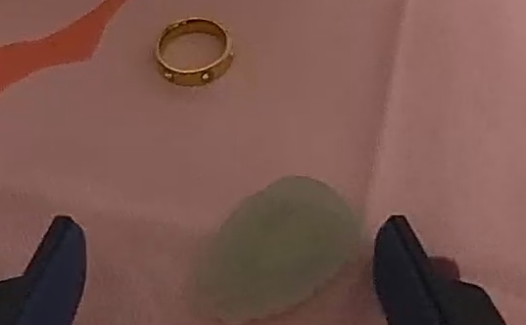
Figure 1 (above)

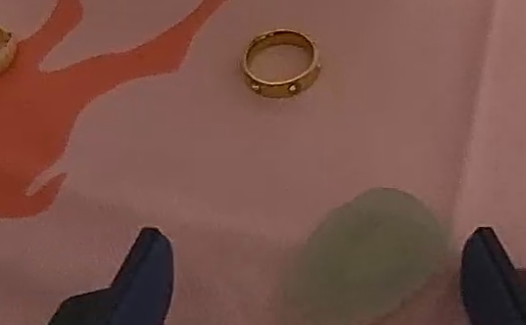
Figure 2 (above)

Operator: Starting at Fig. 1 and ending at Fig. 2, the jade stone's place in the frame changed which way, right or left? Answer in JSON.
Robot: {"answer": "right"}
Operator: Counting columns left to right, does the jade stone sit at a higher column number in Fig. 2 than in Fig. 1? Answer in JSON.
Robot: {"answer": "yes"}
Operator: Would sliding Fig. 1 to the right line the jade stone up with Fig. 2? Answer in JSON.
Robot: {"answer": "yes"}
